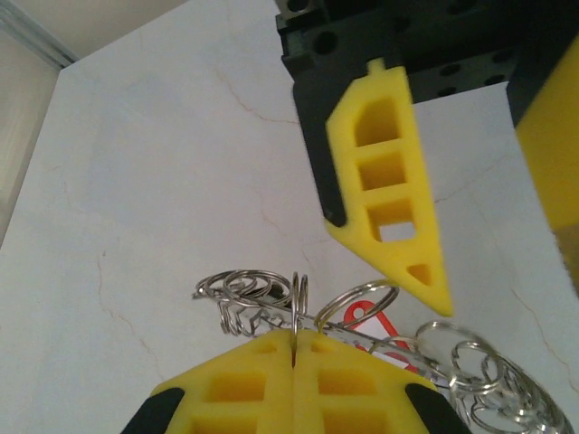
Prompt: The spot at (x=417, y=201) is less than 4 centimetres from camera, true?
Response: No.

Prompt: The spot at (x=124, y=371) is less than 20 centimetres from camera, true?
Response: No.

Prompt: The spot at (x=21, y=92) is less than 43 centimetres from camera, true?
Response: No.

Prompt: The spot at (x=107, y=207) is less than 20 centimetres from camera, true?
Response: No.

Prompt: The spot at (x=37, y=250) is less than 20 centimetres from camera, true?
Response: No.

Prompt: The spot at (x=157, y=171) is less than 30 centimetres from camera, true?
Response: No.

